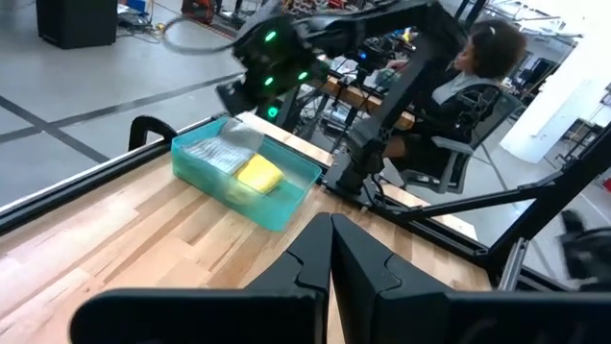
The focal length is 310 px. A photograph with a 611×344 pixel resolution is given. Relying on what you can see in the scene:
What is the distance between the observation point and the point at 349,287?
0.251 feet

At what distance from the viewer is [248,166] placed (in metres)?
0.63

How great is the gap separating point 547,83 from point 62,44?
5497 millimetres

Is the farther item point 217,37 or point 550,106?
point 217,37

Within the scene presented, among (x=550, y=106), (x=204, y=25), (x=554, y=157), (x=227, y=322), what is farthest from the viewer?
(x=204, y=25)

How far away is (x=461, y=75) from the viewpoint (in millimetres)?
575

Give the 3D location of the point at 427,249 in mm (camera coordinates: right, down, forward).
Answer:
(276, 176, 702)

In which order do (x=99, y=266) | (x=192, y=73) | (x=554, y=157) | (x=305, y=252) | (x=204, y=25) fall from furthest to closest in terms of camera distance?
(x=204, y=25) > (x=554, y=157) > (x=192, y=73) > (x=99, y=266) > (x=305, y=252)

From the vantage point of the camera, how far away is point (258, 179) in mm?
611

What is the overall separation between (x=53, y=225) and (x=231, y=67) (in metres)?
4.07

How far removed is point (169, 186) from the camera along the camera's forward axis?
0.56m

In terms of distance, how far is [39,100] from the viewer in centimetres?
212.7

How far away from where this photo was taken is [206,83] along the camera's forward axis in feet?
11.25

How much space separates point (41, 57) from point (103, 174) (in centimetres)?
298.5

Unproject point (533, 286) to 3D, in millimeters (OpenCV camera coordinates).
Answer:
(519, 261, 695)

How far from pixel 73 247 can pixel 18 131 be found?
78.58 inches

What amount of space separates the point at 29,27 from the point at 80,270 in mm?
3783

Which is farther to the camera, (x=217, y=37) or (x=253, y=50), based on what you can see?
(x=217, y=37)

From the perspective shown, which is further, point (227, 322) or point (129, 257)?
point (129, 257)

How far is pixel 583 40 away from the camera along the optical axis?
3.69m

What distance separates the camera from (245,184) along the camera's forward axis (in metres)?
0.54

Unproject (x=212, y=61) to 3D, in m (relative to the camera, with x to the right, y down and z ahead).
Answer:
(-1.213, -1.439, 4.076)

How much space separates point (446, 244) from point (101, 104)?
2.60 metres
